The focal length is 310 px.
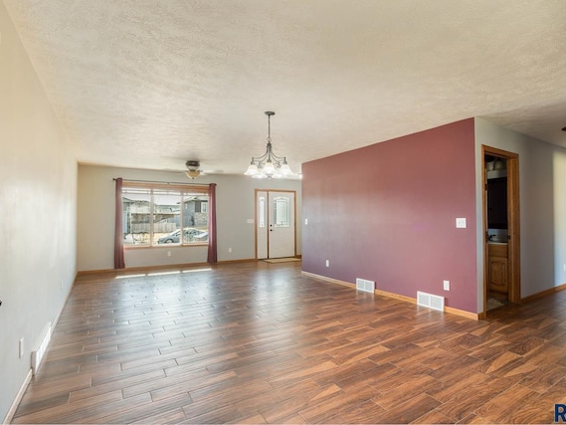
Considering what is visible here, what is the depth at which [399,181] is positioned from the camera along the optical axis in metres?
4.69

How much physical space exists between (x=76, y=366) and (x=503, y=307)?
16.6 ft

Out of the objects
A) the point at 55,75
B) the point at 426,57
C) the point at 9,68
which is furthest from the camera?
the point at 55,75

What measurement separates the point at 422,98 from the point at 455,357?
8.28 ft

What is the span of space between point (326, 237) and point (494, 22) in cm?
469

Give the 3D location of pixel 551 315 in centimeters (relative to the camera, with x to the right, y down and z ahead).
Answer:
(341, 130, 376)

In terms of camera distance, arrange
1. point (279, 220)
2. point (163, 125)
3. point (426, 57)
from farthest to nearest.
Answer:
point (279, 220) → point (163, 125) → point (426, 57)

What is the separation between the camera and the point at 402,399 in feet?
6.86

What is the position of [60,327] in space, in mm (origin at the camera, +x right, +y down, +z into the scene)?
(-2557, 1328, 3668)

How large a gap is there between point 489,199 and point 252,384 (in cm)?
495

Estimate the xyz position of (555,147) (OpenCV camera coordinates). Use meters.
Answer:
(4.62, -1.09, 5.01)

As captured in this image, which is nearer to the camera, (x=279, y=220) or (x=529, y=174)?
(x=529, y=174)

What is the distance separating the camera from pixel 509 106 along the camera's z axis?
3343 mm

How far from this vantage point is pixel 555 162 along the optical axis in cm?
502

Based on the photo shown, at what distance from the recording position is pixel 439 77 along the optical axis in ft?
8.74

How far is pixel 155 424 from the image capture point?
1.91m

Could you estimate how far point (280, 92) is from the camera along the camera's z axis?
3014 millimetres

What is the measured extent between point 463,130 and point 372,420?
3.49 metres

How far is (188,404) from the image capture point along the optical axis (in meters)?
2.11

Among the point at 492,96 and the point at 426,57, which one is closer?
the point at 426,57

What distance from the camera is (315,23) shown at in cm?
196

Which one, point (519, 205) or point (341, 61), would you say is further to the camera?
point (519, 205)

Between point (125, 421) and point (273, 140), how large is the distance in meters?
3.92
